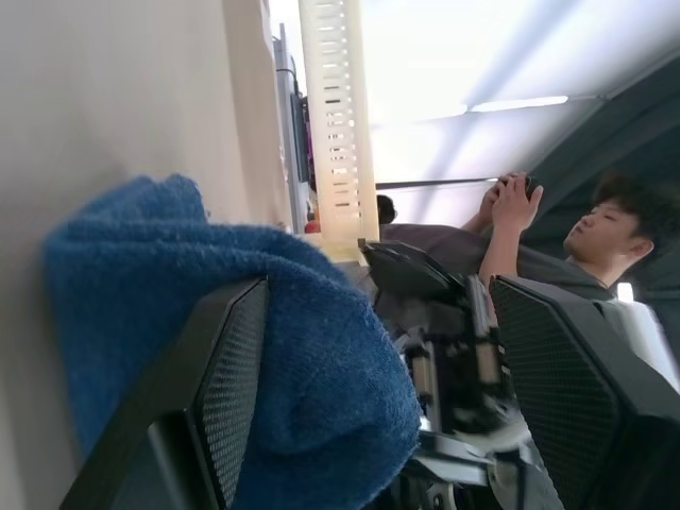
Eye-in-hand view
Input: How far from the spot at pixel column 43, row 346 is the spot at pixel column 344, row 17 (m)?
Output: ~0.306 meters
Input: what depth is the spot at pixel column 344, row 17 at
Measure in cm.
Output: It's roughly 30.7 centimeters from the lens.
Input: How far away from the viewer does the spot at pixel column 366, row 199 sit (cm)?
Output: Its depth is about 33.5 centimeters.
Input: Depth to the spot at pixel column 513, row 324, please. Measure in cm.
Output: It's about 9.5 centimeters away.
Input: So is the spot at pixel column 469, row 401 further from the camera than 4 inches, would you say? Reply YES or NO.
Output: YES.
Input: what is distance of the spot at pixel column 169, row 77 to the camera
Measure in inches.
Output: Somewhere near 6.4 inches.
